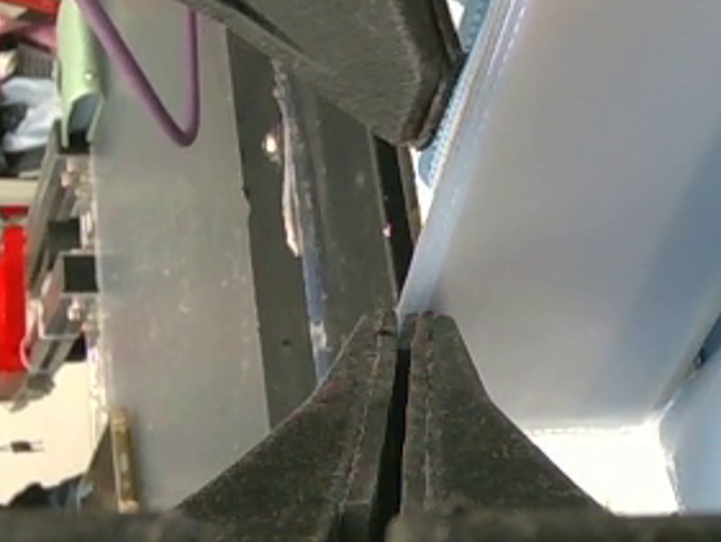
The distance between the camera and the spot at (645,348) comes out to 6.5 in.
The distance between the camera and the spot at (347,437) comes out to 3.8 in.
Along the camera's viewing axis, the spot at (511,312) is 6.0 in out.
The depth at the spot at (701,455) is 6.8 in.
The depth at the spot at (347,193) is 13.5 in.
